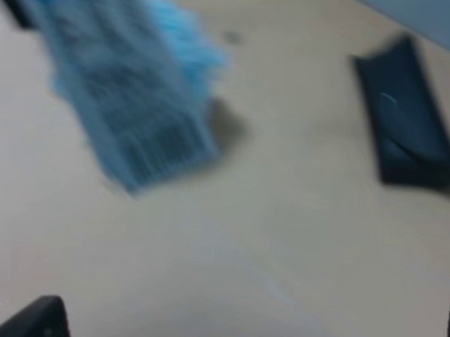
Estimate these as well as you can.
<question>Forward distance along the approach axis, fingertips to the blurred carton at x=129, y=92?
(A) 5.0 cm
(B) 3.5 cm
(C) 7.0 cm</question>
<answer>C</answer>
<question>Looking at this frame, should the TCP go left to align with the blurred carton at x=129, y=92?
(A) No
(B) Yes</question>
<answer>B</answer>
